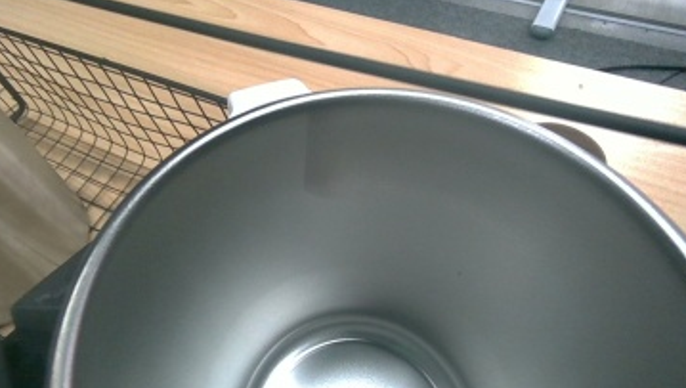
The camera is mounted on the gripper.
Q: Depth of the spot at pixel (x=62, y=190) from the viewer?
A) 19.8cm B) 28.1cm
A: A
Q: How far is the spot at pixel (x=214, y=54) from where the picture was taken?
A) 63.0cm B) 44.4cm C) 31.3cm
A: C
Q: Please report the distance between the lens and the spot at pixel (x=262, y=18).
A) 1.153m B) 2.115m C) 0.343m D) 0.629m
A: C
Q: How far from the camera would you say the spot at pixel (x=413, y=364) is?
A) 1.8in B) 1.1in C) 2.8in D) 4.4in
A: D
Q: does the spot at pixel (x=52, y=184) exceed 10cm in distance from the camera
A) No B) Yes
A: B
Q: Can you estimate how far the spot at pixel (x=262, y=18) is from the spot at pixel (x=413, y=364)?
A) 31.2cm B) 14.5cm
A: A
